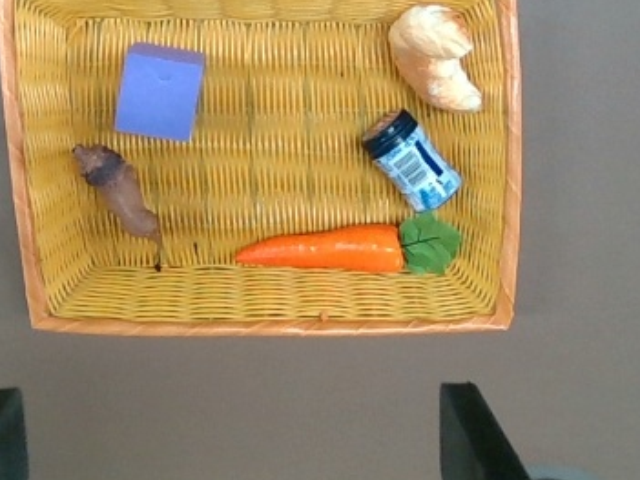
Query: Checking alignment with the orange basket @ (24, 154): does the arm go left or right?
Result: left
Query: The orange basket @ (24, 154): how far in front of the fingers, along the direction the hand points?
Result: approximately 0.383 m
